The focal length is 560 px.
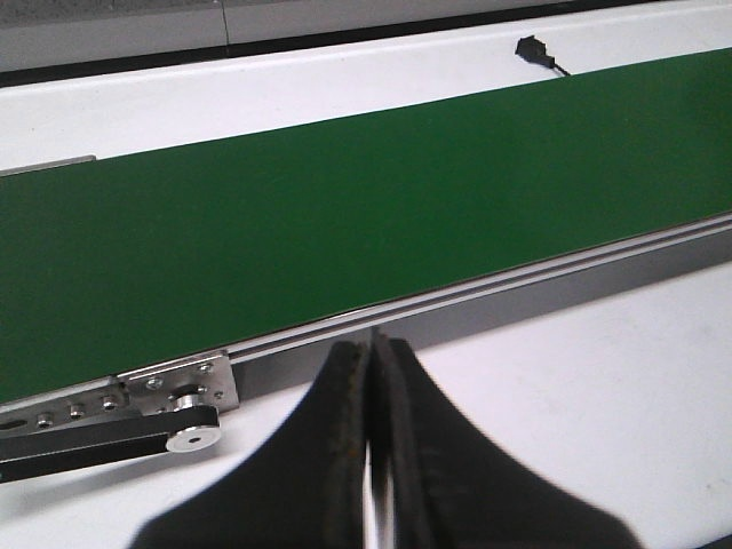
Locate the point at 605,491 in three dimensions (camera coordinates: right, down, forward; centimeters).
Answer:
(13.4, 13.6, 31.9)

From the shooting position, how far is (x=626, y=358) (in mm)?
369

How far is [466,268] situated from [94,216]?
8.49 inches

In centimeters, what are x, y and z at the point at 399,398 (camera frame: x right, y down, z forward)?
(0.5, 2.5, 9.3)

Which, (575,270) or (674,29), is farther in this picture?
(674,29)

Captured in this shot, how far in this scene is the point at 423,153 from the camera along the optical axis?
1.225 ft

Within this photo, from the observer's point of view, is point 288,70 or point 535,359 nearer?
point 535,359

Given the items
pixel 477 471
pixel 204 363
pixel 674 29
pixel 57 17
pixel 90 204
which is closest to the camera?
pixel 477 471

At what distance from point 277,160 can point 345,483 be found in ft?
1.015

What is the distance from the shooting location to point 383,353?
0.373 feet

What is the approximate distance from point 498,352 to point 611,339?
0.079 m

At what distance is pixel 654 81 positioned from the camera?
0.433 meters

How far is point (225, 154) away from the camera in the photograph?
1.188 ft

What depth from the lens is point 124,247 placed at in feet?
1.031

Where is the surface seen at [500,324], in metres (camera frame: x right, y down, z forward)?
(0.090, 0.051, 0.379)

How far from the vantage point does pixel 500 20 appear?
605 millimetres

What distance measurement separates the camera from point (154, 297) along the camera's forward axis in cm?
29.6

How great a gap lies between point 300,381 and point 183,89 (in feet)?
0.985

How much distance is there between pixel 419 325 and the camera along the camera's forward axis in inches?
14.65

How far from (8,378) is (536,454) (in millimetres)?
280

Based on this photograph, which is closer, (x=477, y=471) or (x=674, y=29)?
(x=477, y=471)

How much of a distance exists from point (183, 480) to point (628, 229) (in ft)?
0.969

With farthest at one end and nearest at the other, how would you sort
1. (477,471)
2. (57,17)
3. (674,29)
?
1. (674,29)
2. (57,17)
3. (477,471)
